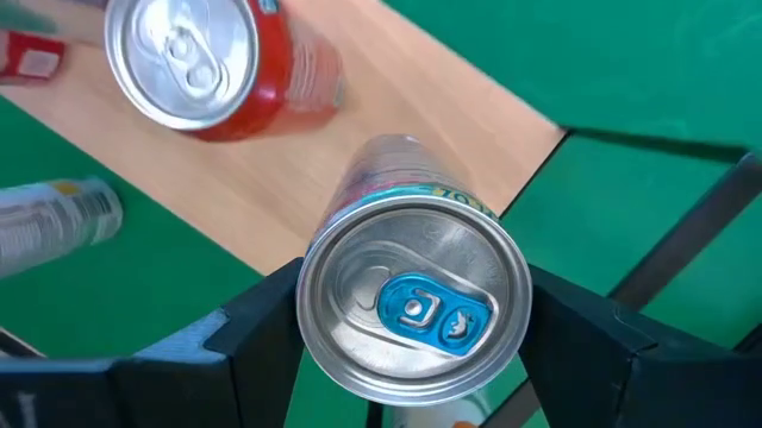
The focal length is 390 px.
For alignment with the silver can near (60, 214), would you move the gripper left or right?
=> left
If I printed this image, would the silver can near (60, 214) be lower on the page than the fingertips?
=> no
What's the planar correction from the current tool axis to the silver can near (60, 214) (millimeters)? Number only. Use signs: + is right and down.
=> -242, 41
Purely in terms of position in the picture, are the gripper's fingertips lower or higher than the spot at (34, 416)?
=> higher
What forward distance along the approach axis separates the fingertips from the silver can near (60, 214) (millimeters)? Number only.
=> 161
